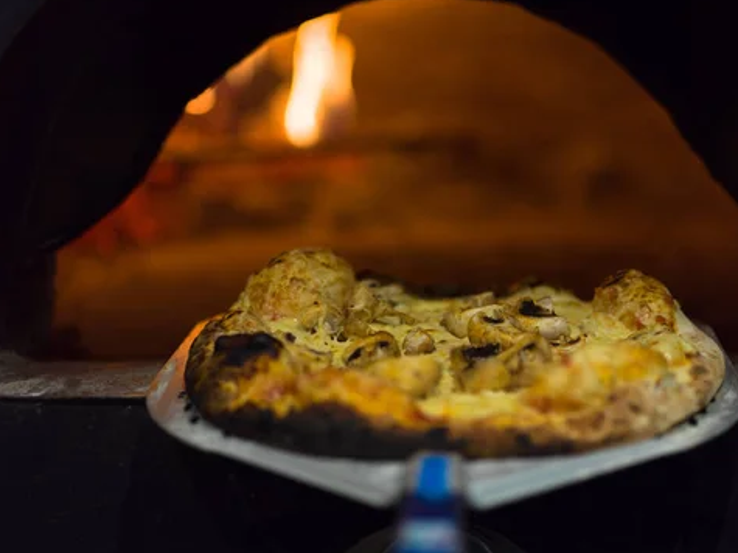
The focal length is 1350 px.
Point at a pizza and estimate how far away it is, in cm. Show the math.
Pixel: (446, 365)
Edges: (190, 361), (721, 370)
Size in pixels = √((721 − 190)² + (370 − 361)²) = 531 px
Actual size ≈ 30.2 cm
Depth = focal length × actual size ÷ size in pixels = 1350 × 30.2 ÷ 531 = 76.8 cm
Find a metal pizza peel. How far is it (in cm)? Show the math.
Pixel: (393, 473)
Edges: (151, 417), (724, 431)
Size in pixels = √((724 − 151)² + (431 − 417)²) = 573 px
Actual size ≈ 29.8 cm
Depth = focal length × actual size ÷ size in pixels = 1350 × 29.8 ÷ 573 = 70.2 cm
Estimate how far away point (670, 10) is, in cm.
97.8
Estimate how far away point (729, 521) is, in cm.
83.0
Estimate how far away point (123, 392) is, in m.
0.837
